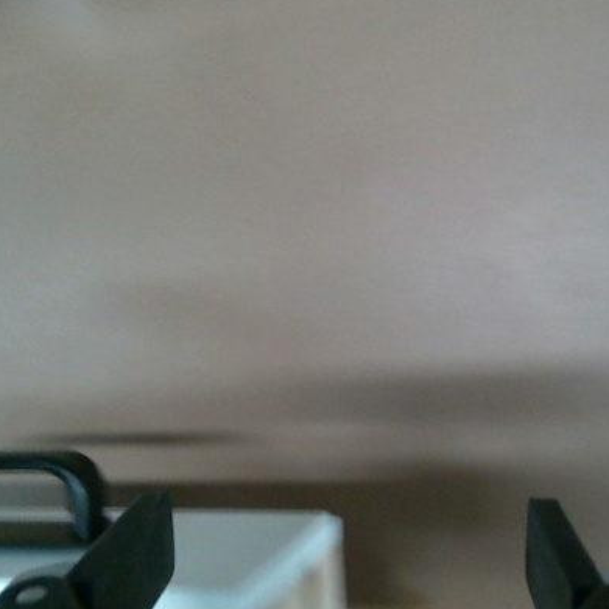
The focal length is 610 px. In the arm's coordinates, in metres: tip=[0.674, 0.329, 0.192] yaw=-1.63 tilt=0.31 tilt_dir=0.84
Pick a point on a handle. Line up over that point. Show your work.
Handle: at (73, 468)
Where the gripper would land: (453, 416)
Offset right in the picture ≈ -0.168 m
Offset up in the picture ≈ -0.015 m
Picture right, in the arm's axes = (cos(yaw), sin(yaw)) = (cos(-1.63), sin(-1.63)) = (-0.059, -0.998)
Picture up, in the arm's axes = (-sin(yaw), cos(yaw)) = (0.998, -0.059)
Move = offset right * picture right + offset up * picture up = -0.168 * (-0.059, -0.998) + (-0.015) * (0.998, -0.059) = (-0.005, 0.169) m
Goal = tip + move = (0.674, 0.329) + (-0.005, 0.169) = (0.669, 0.498) m
Length of the move = sqrt((-0.005)^2 + 0.169^2) = 0.169 m
Lined up before moving (within 0.02 m)? 0.169 >= 0.02, so no
